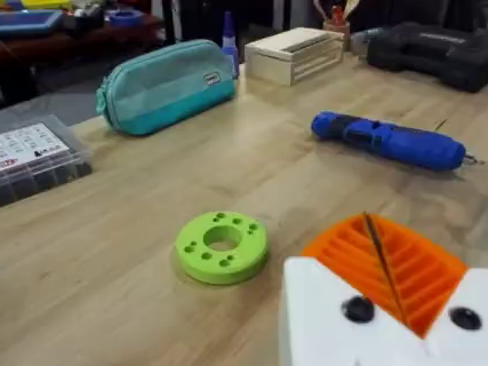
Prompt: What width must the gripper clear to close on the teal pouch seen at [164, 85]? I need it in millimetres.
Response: About 106 mm across.

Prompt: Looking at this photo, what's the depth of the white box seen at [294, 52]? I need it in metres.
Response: The white box seen at [294, 52] sits about 0.761 m away.

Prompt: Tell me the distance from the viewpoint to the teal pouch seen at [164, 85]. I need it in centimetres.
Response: Looks like 62.1 cm.

